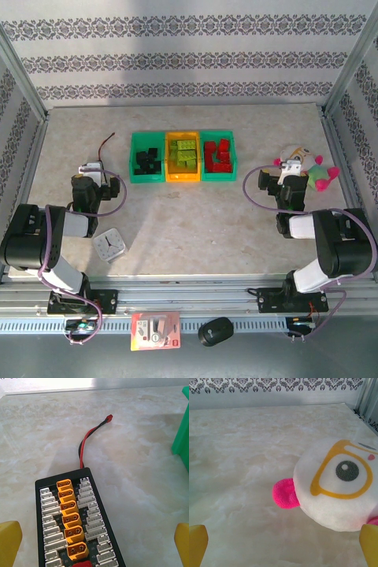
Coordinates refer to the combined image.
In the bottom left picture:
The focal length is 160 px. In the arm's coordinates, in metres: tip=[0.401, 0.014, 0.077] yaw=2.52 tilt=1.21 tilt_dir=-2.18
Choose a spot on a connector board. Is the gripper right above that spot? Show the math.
Connector board: pixel (75, 523)
Going straight down, the gripper lands at: (99, 553)
Error right in the image ≈ -0.021 m
Error up in the image ≈ 0.023 m
Image right, in the arm's axes = (cos(yaw), sin(yaw)) = (cos(2.52), sin(2.52)) = (-0.813, 0.582)
Image up, in the arm's axes = (-sin(yaw), cos(yaw)) = (-0.582, -0.813)
Move = error right · image right + error up · image up = -0.021 · (-0.813, 0.582) + 0.023 · (-0.582, -0.813) = (0.004, -0.031) m
Goal = tip + move = (0.401, 0.014) + (0.004, -0.031) = (0.405, -0.017) m
Length of the move = √(0.004² + (-0.031)²) = 0.031 m
Lined up (within 0.02 m)? 0.031 ≥ 0.02, so no
